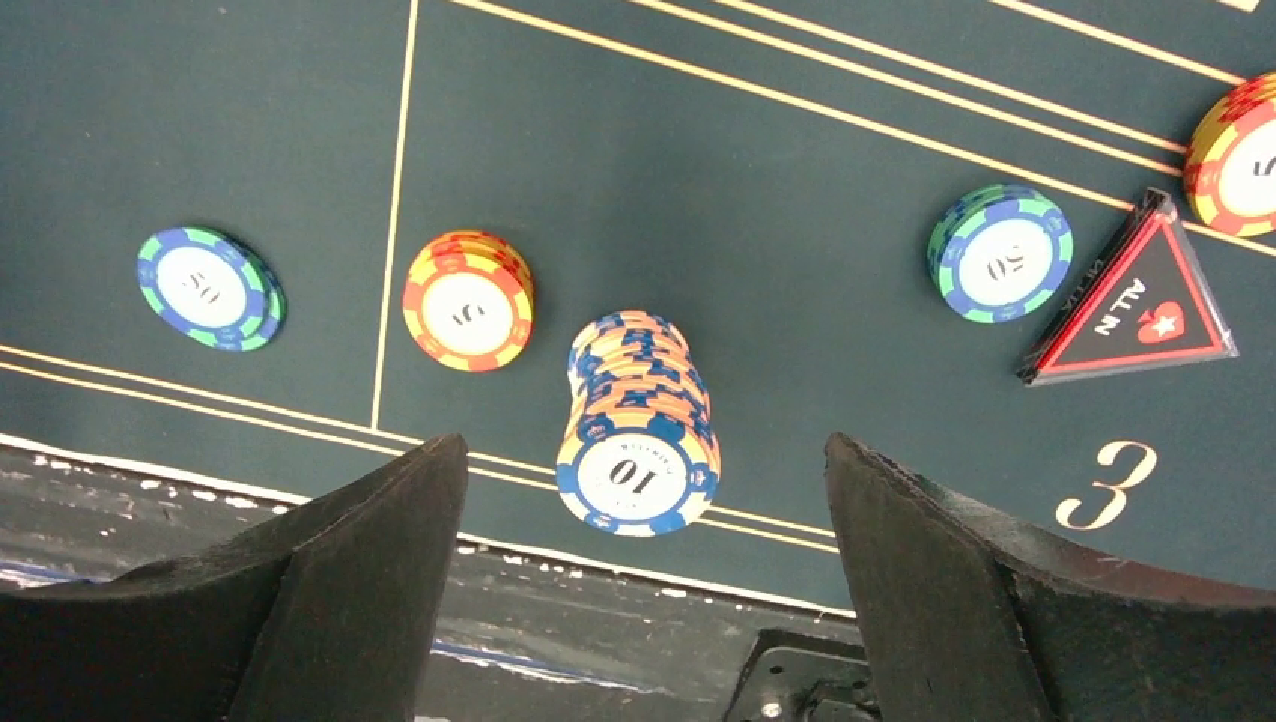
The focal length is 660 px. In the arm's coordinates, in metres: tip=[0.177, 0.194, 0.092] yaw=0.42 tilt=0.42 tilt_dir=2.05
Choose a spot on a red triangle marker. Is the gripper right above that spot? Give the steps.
Red triangle marker: at (1136, 322)
Where the gripper would land: (644, 447)
Offset right in the image ≈ 0.160 m
Offset up in the image ≈ 0.014 m
Image right, in the arm's axes = (cos(yaw), sin(yaw)) = (cos(0.42), sin(0.42)) = (0.913, 0.408)
Image up, in the arm's axes = (-sin(yaw), cos(yaw)) = (-0.408, 0.913)
Move = offset right * image right + offset up * image up = 0.160 * (0.913, 0.408) + 0.014 * (-0.408, 0.913) = (0.140, 0.078) m
Target = tip + move = (0.177, 0.194) + (0.140, 0.078) = (0.317, 0.272) m
Length of the move = sqrt(0.140^2 + 0.078^2) = 0.160 m
Lined up (within 0.02 m)? 0.160 >= 0.02, so no
